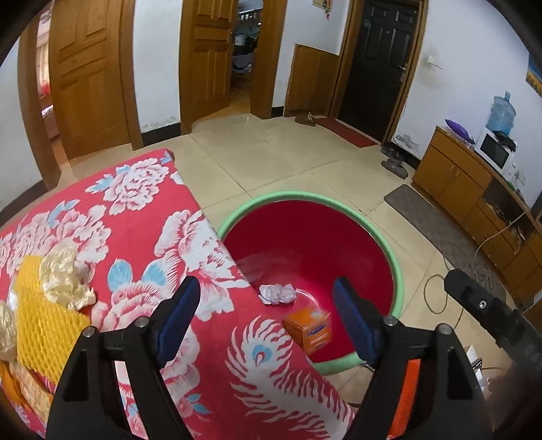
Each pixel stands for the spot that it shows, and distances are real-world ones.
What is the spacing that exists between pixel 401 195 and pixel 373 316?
1.611 meters

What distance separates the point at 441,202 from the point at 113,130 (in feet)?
9.245

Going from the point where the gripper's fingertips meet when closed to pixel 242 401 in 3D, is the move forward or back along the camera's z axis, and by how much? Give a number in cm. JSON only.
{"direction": "back", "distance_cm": 1.9}

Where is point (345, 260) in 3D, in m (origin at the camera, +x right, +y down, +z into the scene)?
(0.128, 0.060, 0.330)

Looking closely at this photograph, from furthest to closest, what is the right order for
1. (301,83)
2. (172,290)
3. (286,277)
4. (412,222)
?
(301,83), (412,222), (286,277), (172,290)

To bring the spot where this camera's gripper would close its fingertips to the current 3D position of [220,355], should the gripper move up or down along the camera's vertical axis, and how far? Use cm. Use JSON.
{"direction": "down", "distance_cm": 6.8}

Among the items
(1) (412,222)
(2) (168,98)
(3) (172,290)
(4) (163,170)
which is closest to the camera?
(3) (172,290)

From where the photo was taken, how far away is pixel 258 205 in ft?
0.951

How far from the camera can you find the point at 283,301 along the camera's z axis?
1.353 feet

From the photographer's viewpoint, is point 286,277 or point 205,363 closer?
point 205,363

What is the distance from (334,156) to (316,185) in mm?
522

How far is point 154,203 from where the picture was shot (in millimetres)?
240

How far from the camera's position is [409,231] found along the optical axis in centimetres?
108.2

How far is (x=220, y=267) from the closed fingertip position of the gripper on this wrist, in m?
0.078

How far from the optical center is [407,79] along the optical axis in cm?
140.4

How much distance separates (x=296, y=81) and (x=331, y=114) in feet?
2.522

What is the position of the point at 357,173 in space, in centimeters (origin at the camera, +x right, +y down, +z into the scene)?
(66.9, -38.8, 145.6)

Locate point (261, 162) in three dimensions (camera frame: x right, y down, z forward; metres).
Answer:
(-0.054, -0.417, 1.373)

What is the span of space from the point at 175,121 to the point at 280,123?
41.27 inches

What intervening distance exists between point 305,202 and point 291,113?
7.370 ft

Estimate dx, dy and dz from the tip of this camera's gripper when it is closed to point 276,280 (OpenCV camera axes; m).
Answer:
(0.015, 0.085, 0.309)

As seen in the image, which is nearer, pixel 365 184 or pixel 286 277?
pixel 286 277

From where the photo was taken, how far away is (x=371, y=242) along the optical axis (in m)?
0.273

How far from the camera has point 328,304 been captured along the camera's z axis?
1.338ft

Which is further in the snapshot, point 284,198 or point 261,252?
point 261,252

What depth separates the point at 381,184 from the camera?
1.404 meters

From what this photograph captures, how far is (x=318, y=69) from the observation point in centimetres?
184.4
